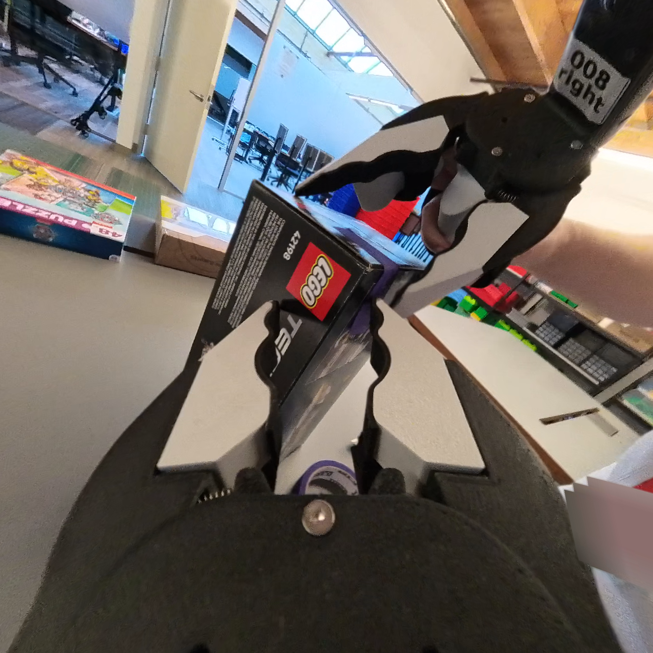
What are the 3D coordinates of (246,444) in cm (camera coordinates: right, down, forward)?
(-2.0, 2.9, 6.7)

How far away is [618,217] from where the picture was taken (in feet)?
11.044

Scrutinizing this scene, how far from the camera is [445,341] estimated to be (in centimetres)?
89.8

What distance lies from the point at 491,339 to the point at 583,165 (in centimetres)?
133.2

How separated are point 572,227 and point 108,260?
595mm

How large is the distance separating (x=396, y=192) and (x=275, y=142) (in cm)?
422.2

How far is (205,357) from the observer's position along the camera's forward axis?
0.095 metres

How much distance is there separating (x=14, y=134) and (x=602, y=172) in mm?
6170

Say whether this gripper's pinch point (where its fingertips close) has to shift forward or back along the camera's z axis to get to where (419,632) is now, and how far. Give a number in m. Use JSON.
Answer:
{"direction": "back", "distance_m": 0.115}

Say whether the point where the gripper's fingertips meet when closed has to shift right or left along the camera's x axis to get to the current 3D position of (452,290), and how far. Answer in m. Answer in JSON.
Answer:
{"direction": "right", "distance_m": 0.071}

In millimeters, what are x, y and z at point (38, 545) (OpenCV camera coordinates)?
(-194, 148, 185)

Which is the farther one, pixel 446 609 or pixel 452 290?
pixel 452 290

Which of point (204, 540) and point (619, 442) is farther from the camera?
point (619, 442)

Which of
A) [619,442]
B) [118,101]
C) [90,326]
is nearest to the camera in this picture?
[90,326]

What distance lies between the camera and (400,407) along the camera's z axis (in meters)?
0.076

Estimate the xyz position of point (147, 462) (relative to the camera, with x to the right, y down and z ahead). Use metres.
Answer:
(-0.041, 0.031, 0.063)

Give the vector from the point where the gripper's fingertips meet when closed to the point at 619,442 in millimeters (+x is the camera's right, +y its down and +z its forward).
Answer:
(1103, 453, 879)

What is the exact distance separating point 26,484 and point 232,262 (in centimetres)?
23.1

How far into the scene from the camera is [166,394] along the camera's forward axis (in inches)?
3.17

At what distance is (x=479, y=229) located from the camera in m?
0.153

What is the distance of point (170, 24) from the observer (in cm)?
266.5

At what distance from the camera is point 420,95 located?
402.1 centimetres

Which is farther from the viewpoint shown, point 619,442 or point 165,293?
point 619,442

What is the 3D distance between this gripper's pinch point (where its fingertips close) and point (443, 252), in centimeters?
7.1

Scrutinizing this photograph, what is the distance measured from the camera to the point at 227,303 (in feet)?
0.570

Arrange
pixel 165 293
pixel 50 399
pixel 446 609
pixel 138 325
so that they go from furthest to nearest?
pixel 165 293
pixel 138 325
pixel 50 399
pixel 446 609
